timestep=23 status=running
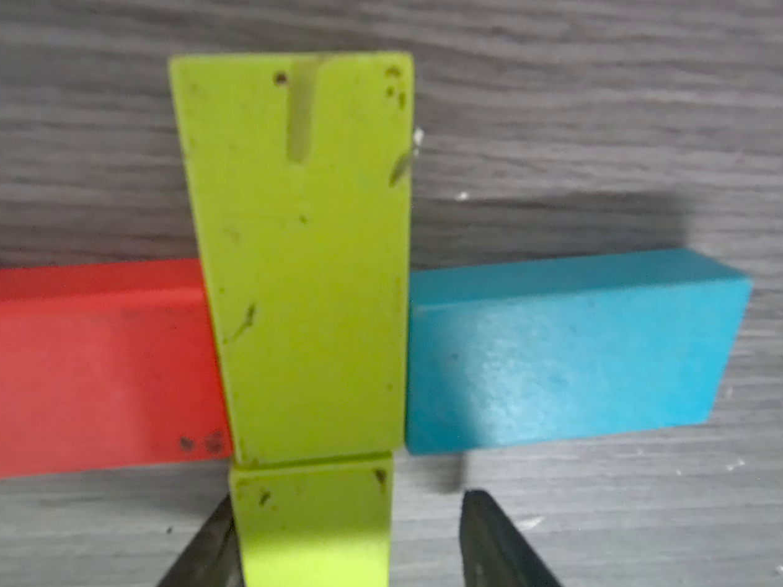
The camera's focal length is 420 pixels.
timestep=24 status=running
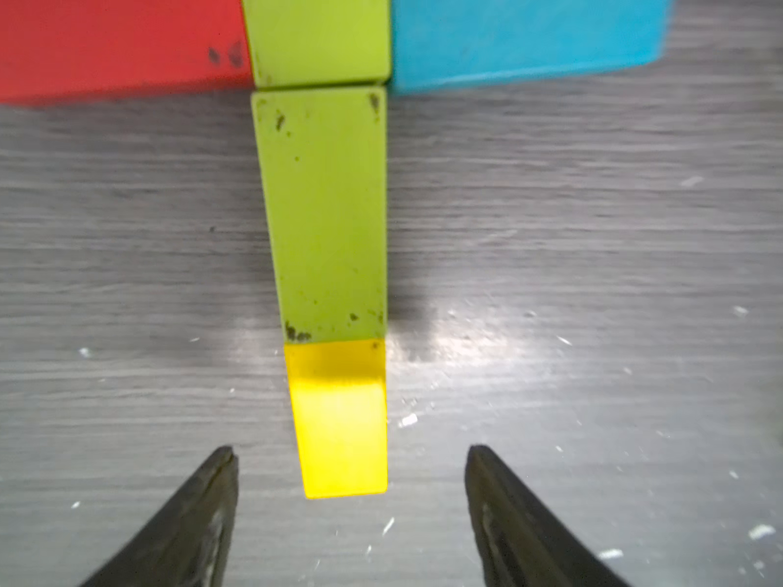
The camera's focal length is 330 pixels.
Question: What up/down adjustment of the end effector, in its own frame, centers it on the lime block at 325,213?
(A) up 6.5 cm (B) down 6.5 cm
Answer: (A)

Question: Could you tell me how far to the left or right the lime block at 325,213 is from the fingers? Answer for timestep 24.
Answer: Left 0.5 cm.

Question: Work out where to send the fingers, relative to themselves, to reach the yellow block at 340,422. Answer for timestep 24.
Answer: Left 0.2 cm, up 0.5 cm and forward 1.1 cm.

